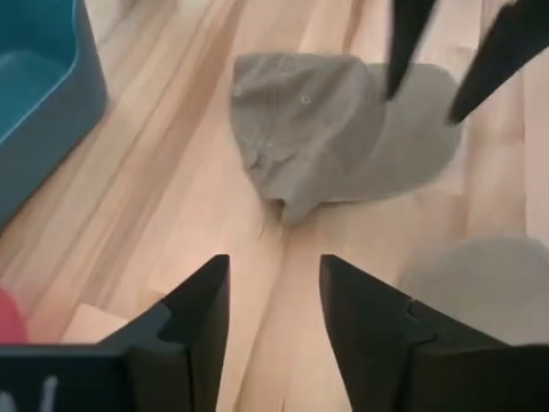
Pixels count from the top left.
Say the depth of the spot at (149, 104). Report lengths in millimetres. About 362 mm
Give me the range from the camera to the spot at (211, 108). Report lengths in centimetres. About 36.4 cm
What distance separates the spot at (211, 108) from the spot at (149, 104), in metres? About 0.062 m
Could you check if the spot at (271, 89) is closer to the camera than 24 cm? No
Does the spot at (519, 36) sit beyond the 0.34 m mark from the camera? No
